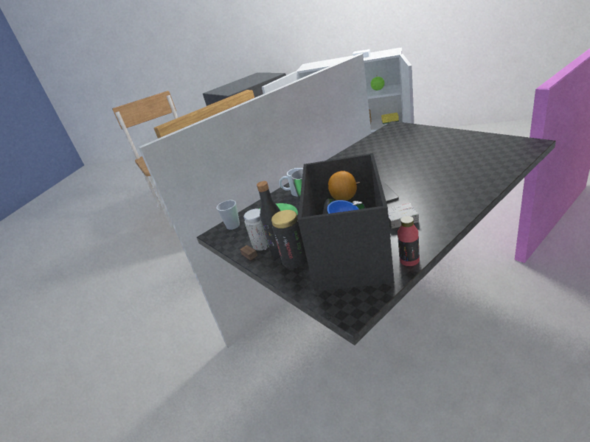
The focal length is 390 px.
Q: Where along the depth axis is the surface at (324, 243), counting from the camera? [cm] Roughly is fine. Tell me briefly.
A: Roughly 90 centimetres from the viewpoint.
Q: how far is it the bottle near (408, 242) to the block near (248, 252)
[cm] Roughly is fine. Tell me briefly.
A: Somewhere around 46 centimetres.
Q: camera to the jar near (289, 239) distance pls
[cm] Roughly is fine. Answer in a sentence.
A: The camera is 102 centimetres from the jar near (289, 239).
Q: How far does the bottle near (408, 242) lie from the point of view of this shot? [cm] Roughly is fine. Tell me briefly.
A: About 96 centimetres from the camera.
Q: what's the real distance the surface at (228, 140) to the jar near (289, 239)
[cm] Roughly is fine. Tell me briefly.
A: ~63 centimetres
